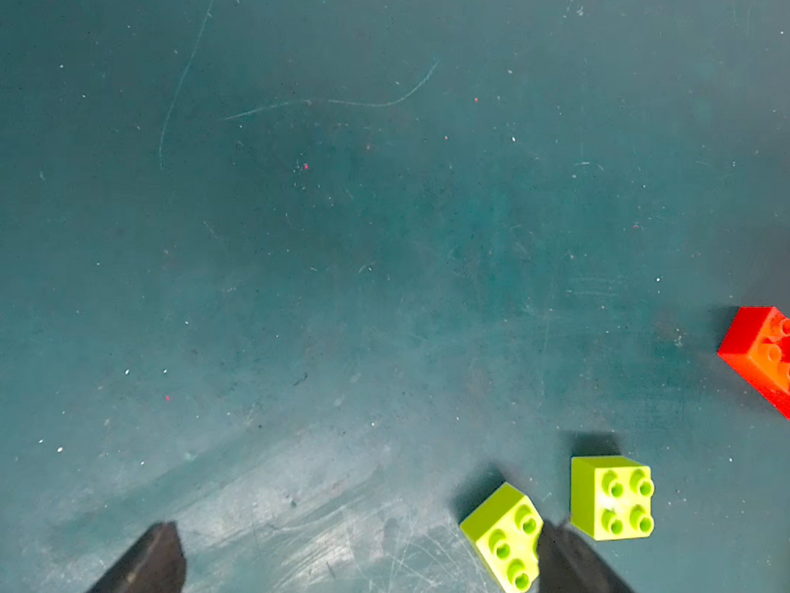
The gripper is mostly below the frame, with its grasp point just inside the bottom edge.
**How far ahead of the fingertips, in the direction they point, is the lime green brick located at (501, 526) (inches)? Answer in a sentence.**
Moving straight along its axis, the tool tip reaches the level of the lime green brick located at (501, 526) after 3.6 inches.

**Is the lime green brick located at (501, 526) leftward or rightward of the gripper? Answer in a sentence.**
The lateral correction needed for the lime green brick located at (501, 526) is to the right.

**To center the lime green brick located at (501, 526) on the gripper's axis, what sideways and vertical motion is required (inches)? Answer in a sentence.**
To line the gripper up with the lime green brick located at (501, 526) in its own frame, it should move 2.5 inches to the right and 4.2 inches down.

